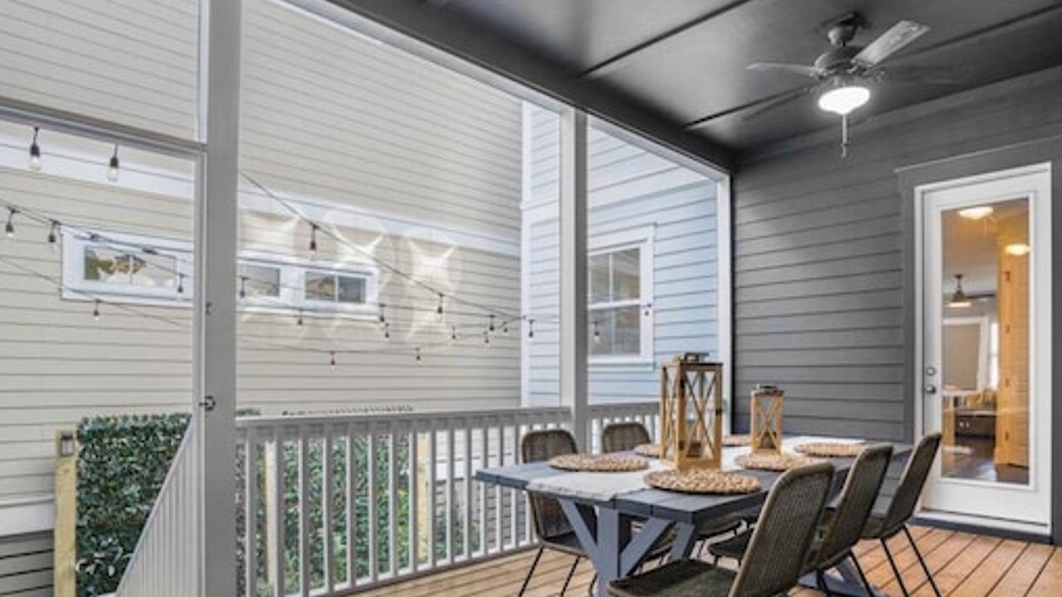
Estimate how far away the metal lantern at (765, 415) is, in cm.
315.0
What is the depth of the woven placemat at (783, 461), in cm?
285.2
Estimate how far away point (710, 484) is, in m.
2.316
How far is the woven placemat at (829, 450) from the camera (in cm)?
312.1
